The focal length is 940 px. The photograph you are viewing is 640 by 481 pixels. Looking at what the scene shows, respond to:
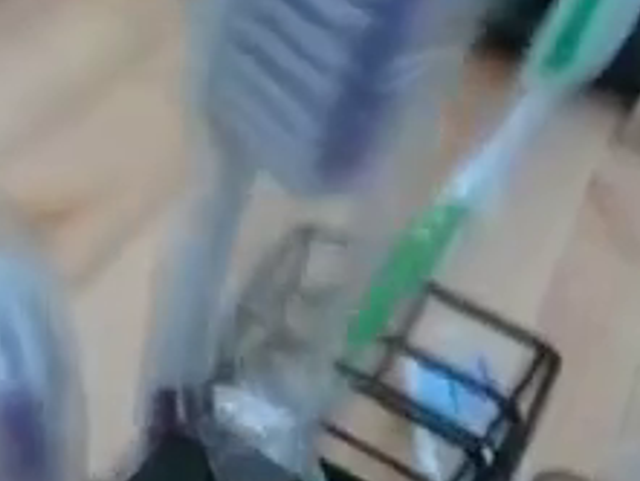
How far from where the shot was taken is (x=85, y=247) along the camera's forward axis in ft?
1.212

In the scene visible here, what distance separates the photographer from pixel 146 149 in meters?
0.427

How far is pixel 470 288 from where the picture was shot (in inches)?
16.31

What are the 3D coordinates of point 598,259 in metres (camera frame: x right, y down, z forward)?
(0.120, 0.010, 0.454)

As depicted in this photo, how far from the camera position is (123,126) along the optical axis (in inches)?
17.16

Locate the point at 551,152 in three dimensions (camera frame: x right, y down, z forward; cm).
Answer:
(11.3, -4.3, 51.3)

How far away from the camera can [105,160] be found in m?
0.414

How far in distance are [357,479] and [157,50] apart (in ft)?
0.884

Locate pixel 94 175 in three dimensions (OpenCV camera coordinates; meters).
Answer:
(-0.099, -0.029, 0.405)

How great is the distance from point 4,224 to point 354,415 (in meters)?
0.157

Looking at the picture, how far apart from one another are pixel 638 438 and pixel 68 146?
0.260 metres

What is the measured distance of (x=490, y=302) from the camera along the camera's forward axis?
1.350 ft

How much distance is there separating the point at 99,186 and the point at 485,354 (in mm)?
172

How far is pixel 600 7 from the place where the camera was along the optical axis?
0.195 metres

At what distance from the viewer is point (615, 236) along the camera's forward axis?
471 mm

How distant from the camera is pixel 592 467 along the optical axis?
358mm
